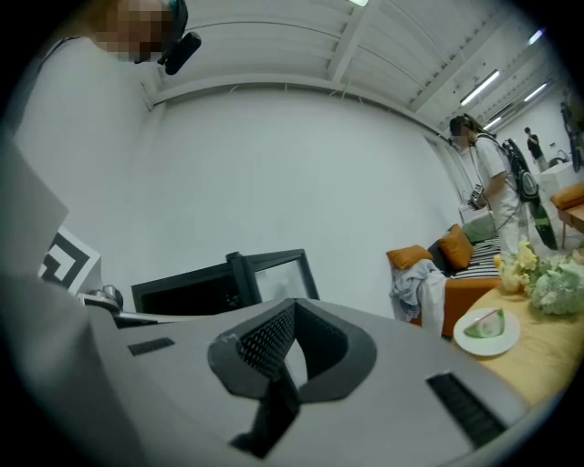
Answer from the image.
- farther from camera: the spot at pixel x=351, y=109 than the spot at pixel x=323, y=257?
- yes
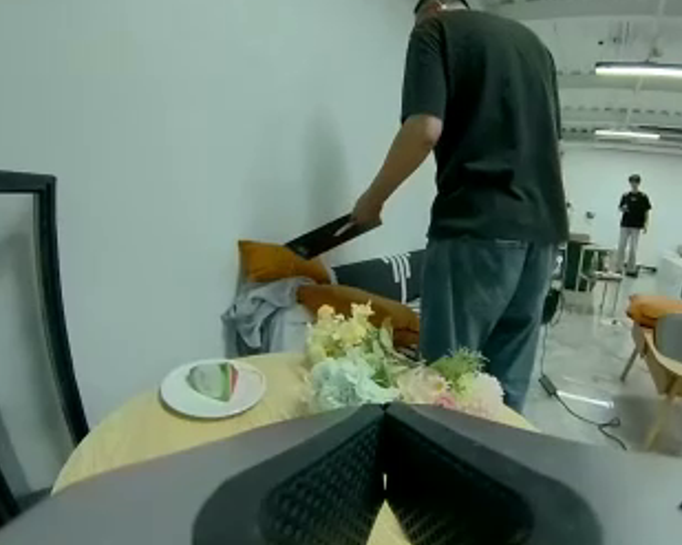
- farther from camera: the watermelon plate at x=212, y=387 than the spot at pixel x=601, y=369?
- no
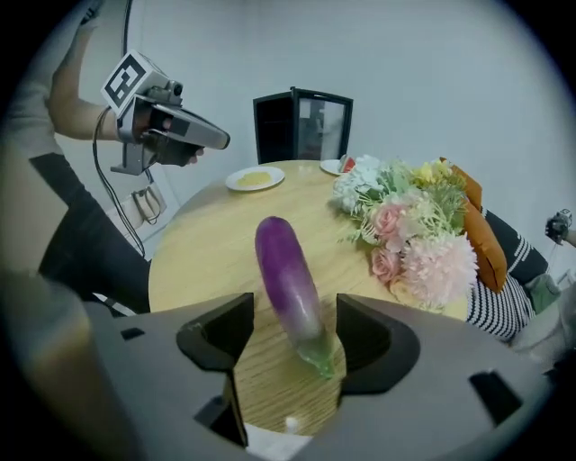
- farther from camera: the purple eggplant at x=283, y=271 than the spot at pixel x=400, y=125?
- no
